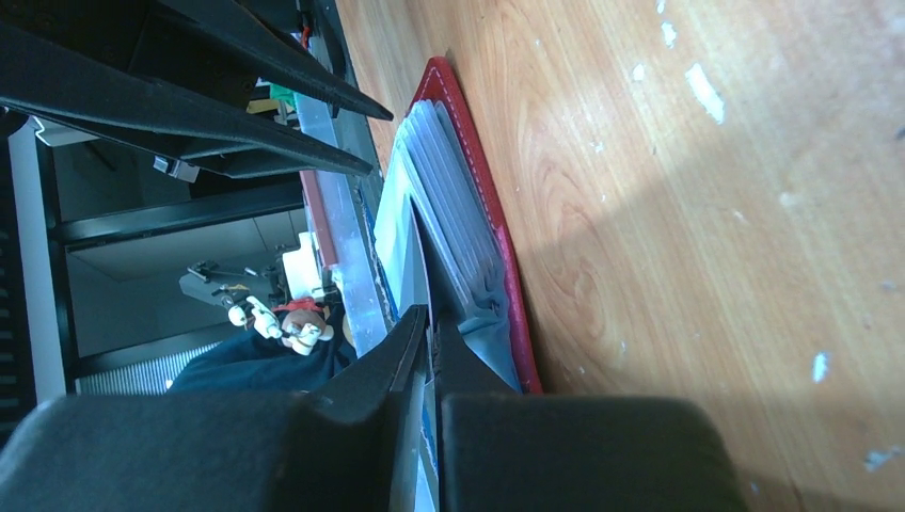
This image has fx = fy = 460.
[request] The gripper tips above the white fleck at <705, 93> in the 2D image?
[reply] No.
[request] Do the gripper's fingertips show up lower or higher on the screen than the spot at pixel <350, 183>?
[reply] In the 2D image, the gripper's fingertips appear lower than the spot at pixel <350, 183>.
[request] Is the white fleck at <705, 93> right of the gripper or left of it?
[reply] It's right for the white fleck at <705, 93>.
